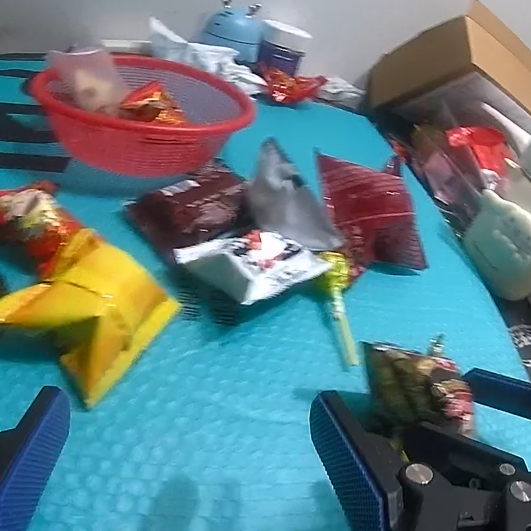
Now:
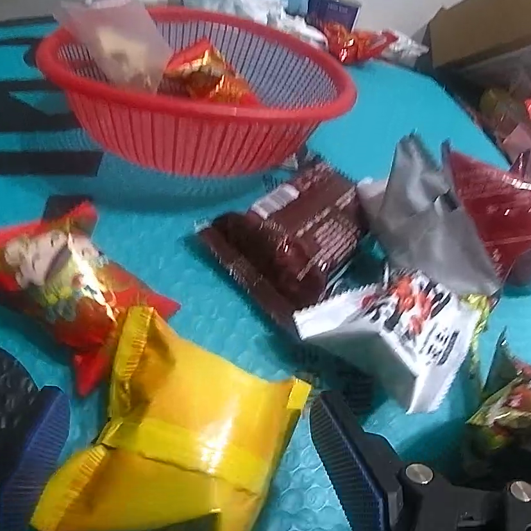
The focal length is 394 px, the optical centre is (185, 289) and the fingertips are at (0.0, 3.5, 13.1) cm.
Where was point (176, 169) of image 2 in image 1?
[119, 169]
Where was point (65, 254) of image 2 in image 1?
[37, 200]
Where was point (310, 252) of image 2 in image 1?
[194, 216]
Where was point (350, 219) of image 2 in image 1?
[233, 201]
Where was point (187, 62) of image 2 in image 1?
[141, 99]
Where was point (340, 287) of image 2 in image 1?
[214, 239]
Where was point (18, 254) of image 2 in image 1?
[9, 199]
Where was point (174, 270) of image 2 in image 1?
[107, 230]
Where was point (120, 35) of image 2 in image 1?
[92, 76]
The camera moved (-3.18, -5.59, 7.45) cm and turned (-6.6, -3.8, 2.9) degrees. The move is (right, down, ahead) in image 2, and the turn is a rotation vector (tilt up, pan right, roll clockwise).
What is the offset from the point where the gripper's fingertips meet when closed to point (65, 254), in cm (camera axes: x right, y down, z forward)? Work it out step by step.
Same point in image 1: (37, 200)
Lens distortion: too large to triangulate
Estimated depth ≈ 12.1 cm
Right of the camera = (x - centre x) × depth / focal length = (65 - 185) × 12.1 / 394 = -3.7 cm
Down from the camera = (y - centre y) × depth / focal length = (254 - 289) × 12.1 / 394 = -1.1 cm
Offset = (right, down, depth) - fingertips = (-3.7, -1.1, 12.1) - (0.0, 3.5, 13.1) = (-3.7, -4.6, -1.0) cm
Between the fingers? no
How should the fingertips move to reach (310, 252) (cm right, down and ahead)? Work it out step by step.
Same point in image 1: (194, 216)
Lens distortion: small
With the camera's turn undone = (194, 216) rotated by (6.6, 3.8, -2.9) degrees = (216, 166)
Shift in x = 216 - 310 = -94 px
Pixels from centre = 216 - 185 = 31 px
Depth = (focal length × move right - pixels from centre × move ahead) / shift = (394 × (-3.18) - 31 × 7.45) / (-94) = (-1252.92 - 230.95) / (-94) = -1483.87 / (-94) = 15.8 cm
Right of the camera ≈ 5.2 cm
Down from the camera ≈ -1.5 cm
Offset = (right, down, depth) - fingertips = (5.2, -1.5, 15.8) - (0.0, 3.5, 13.1) = (5.2, -5.0, 2.7) cm
Between the fingers? no
